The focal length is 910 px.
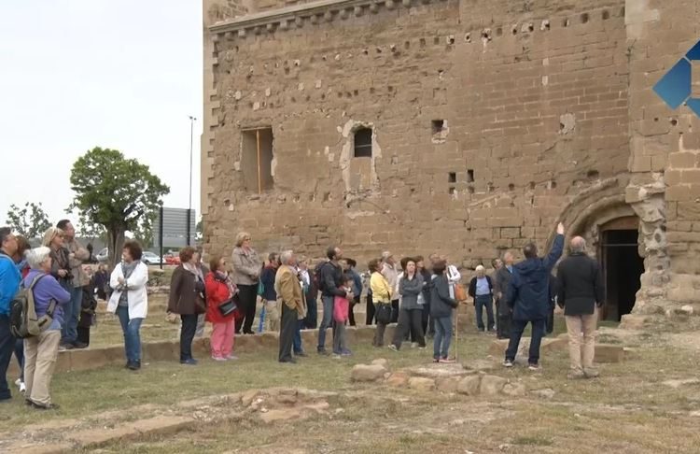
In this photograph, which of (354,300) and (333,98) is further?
(333,98)

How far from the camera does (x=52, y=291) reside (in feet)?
26.7

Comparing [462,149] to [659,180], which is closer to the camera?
[659,180]

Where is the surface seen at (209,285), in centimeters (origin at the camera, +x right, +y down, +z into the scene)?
(-178, 74, 1155)

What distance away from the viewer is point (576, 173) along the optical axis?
1881 centimetres

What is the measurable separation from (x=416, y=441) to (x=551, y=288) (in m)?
8.26

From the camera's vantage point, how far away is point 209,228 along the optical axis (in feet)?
82.0

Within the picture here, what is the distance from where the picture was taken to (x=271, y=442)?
655 cm

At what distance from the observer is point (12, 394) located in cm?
887

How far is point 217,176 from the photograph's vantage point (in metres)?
24.8

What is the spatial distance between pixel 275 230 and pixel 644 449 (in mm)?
17832

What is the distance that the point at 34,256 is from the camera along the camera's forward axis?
817 cm

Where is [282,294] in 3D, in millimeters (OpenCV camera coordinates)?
(-855, 855, 11500)

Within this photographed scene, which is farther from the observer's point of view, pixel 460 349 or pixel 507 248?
pixel 507 248

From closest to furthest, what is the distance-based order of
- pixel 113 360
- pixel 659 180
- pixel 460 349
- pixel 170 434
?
pixel 170 434 → pixel 113 360 → pixel 460 349 → pixel 659 180

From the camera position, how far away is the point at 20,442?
643 cm

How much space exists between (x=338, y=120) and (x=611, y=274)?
24.6ft

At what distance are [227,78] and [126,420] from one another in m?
18.1

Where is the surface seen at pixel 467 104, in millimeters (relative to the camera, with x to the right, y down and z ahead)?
(2613, -2738, 20297)

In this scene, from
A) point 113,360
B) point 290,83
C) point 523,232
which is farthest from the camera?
point 290,83

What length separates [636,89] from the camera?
1612 cm

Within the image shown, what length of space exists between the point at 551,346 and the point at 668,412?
429 centimetres

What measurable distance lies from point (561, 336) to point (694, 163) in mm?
4966
